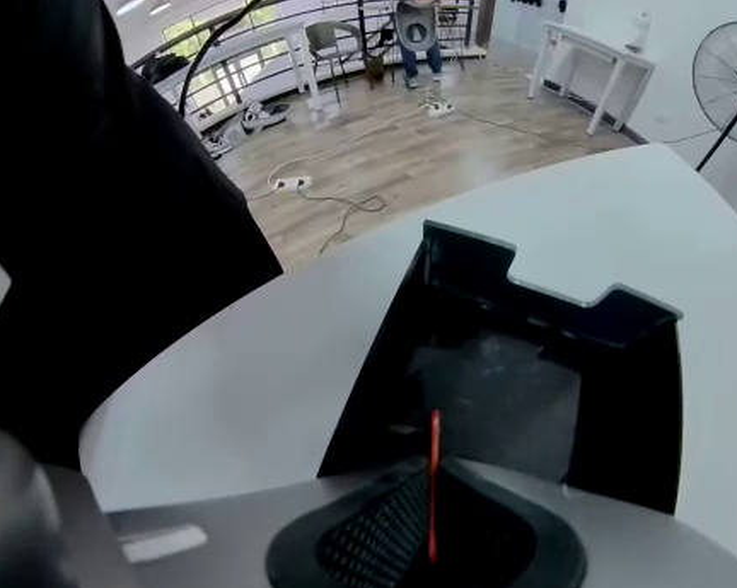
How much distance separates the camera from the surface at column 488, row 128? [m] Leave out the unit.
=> 1.585
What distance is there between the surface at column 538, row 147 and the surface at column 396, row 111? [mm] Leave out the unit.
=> 1082
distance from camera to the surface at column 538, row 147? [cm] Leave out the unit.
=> 143.5
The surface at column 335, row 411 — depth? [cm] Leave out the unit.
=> 12.0
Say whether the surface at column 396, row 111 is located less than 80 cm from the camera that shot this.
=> no
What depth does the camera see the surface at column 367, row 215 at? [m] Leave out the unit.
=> 1.221
